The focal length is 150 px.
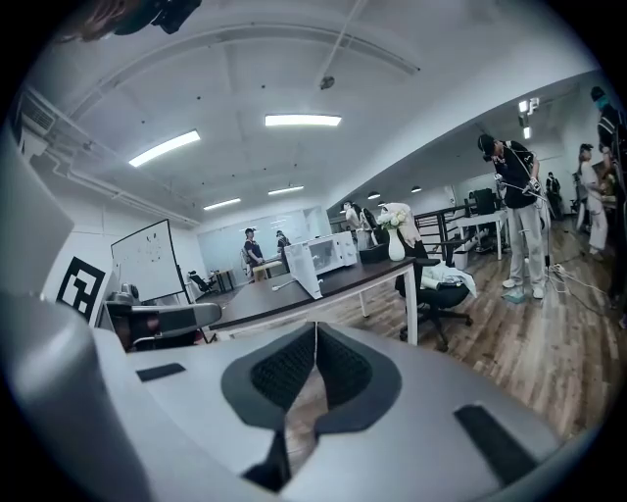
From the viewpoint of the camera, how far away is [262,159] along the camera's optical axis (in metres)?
3.923

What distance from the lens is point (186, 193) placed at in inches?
158.21

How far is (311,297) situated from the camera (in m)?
0.680

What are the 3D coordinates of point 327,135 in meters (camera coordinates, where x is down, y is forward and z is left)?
(-3.179, 3.454, -0.283)

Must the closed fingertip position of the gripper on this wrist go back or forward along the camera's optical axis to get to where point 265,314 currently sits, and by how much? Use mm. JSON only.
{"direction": "forward", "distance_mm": 521}

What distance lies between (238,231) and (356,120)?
5238 mm

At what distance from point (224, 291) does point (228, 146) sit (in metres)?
4.534

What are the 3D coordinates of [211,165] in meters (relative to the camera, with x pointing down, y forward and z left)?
(-2.455, 3.322, 3.022)

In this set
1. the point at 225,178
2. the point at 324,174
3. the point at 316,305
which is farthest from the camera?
the point at 324,174

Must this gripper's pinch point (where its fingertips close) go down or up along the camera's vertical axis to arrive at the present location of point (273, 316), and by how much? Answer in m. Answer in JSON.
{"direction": "down", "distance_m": 0.248}

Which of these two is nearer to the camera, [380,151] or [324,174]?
[380,151]

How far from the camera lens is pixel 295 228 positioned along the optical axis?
18.820ft

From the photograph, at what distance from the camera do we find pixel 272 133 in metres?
2.966

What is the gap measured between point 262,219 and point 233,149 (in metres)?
2.754

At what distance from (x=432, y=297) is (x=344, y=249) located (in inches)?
28.85

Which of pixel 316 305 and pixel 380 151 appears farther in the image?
pixel 380 151

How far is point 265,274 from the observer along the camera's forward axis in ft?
10.554

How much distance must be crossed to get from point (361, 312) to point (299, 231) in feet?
14.697

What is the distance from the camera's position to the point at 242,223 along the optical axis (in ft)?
17.351

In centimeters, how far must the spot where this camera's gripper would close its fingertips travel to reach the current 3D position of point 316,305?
61.4

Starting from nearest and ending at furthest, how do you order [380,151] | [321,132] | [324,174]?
[380,151]
[321,132]
[324,174]

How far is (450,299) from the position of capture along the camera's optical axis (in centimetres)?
75.3

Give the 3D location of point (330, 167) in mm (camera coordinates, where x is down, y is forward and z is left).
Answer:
(-3054, 4922, -480)

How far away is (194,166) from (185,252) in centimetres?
284.1

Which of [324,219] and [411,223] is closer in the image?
[411,223]

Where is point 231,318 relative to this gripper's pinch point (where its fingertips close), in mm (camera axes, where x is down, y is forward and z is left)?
(268, 512, 405)

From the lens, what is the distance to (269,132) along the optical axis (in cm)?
290.9
